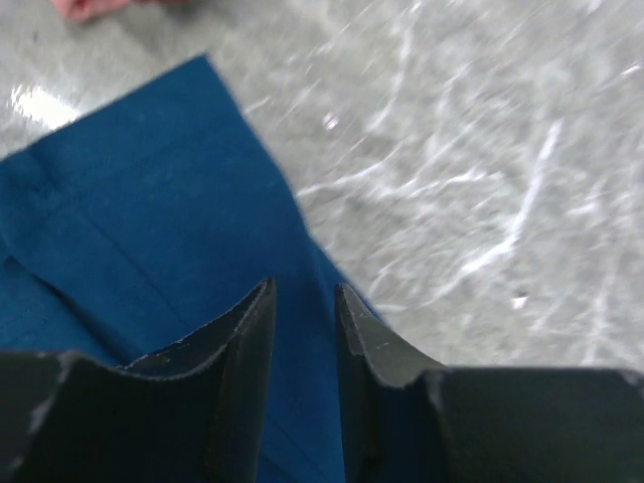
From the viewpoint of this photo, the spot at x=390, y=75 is 21.5 centimetres away.
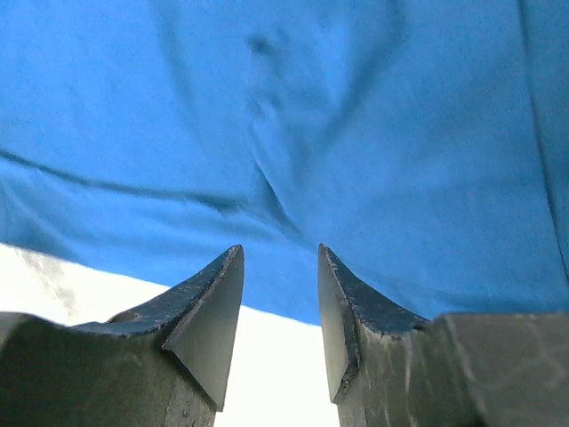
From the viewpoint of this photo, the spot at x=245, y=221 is 27.9 centimetres away.
